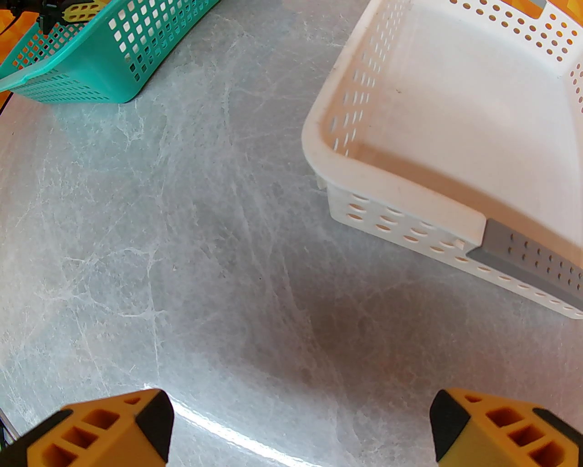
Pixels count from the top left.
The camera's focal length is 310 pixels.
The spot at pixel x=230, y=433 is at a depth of 15 cm.
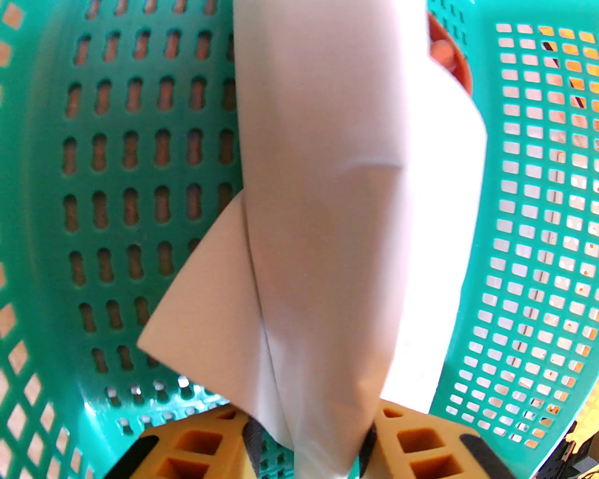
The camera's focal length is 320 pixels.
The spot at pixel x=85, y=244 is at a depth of 7 cm.
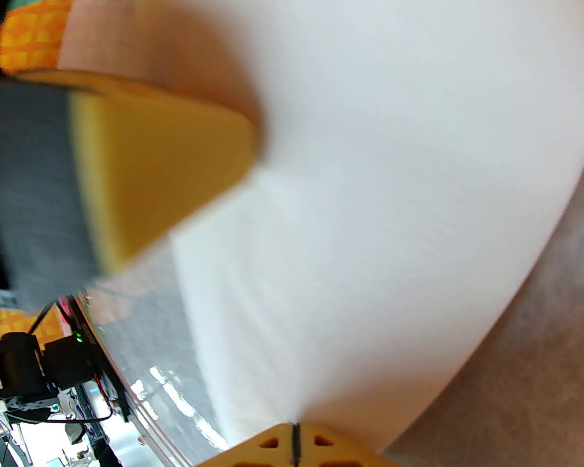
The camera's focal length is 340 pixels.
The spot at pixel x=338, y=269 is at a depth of 8 cm.
